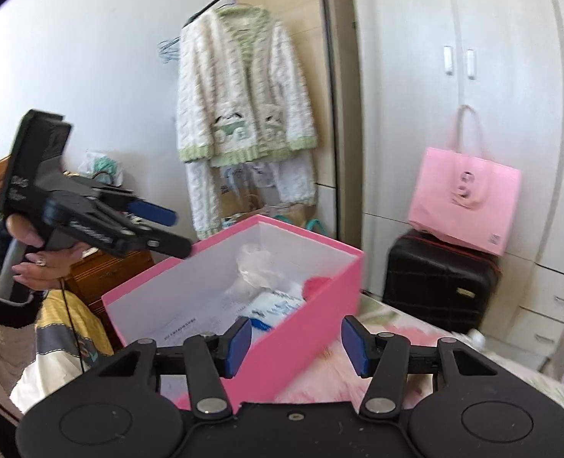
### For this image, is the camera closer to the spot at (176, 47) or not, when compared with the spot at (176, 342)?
no

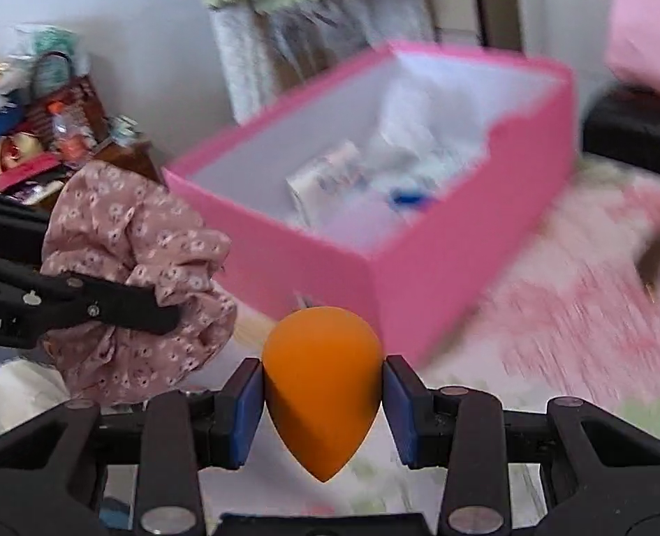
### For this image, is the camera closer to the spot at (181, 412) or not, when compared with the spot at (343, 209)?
yes

